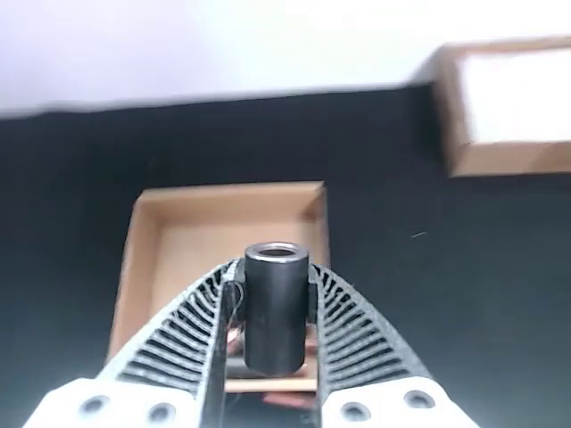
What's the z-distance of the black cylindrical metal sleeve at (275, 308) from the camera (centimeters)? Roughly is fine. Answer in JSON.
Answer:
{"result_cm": 12}
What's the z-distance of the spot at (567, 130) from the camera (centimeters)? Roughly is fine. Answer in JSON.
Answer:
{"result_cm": 32}
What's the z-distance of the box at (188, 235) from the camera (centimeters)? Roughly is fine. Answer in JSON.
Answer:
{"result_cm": 38}
